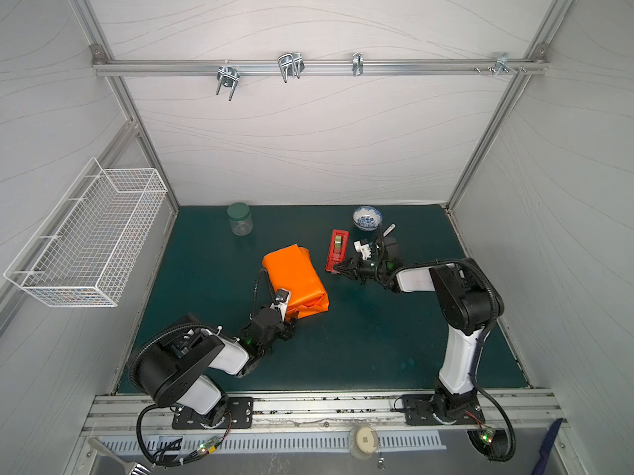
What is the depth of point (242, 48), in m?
0.81
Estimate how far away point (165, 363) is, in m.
0.45
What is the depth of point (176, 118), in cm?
97.2
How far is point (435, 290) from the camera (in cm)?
59.6
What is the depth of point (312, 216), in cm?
113.9
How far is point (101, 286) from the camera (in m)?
0.56
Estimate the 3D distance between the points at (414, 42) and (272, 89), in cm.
42.2
